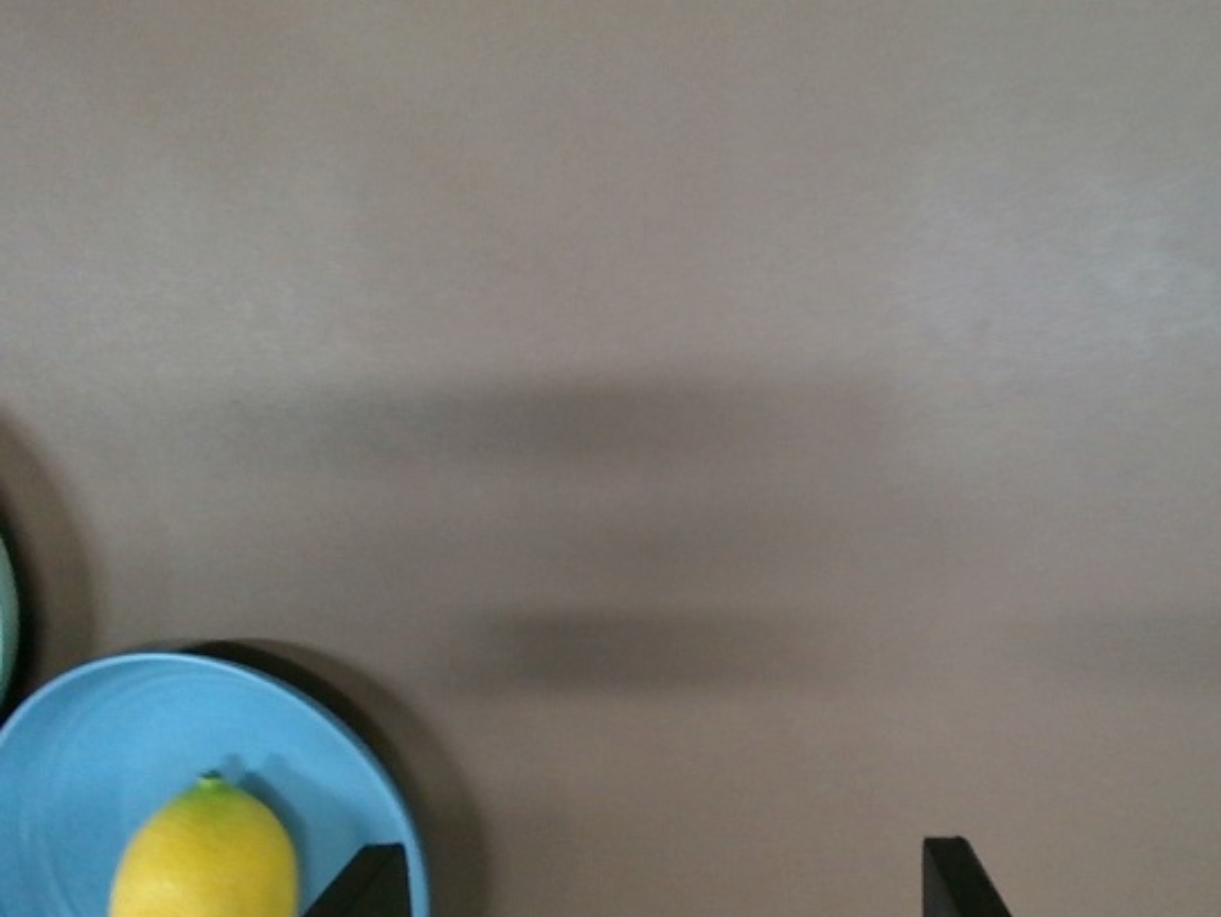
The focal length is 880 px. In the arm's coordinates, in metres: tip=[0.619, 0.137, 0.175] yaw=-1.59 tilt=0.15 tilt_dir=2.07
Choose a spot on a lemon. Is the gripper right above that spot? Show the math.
Lemon: pixel (208, 879)
Spot straight below the gripper: (754, 601)
Gap right in the picture ≈ -0.203 m
Gap up in the picture ≈ -0.100 m
Picture right, in the arm's axes = (cos(yaw), sin(yaw)) = (cos(-1.59), sin(-1.59)) = (-0.019, -1.000)
Picture up, in the arm's axes = (-sin(yaw), cos(yaw)) = (1.000, -0.019)
Move = gap right * picture right + gap up * picture up = -0.203 * (-0.019, -1.000) + (-0.100) * (1.000, -0.019) = (-0.096, 0.205) m
Goal = tip + move = (0.619, 0.137) + (-0.096, 0.205) = (0.523, 0.342) m
Length of the move = sqrt((-0.096)^2 + 0.205^2) = 0.226 m
Lined up (within 0.02 m)? 0.226 >= 0.02, so no
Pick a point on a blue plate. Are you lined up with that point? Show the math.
Blue plate: pixel (118, 733)
Spot straight below the gripper: (754, 601)
Gap right in the picture ≈ -0.275 m
Gap up in the picture ≈ -0.063 m
Picture right, in the arm's axes = (cos(yaw), sin(yaw)) = (cos(-1.59), sin(-1.59)) = (-0.019, -1.000)
Picture up, in the arm's axes = (-sin(yaw), cos(yaw)) = (1.000, -0.019)
Move = gap right * picture right + gap up * picture up = -0.275 * (-0.019, -1.000) + (-0.063) * (1.000, -0.019) = (-0.058, 0.276) m
Goal = tip + move = (0.619, 0.137) + (-0.058, 0.276) = (0.561, 0.413) m
Length of the move = sqrt((-0.058)^2 + 0.276^2) = 0.282 m
Lined up (within 0.02 m)? 0.282 >= 0.02, so no
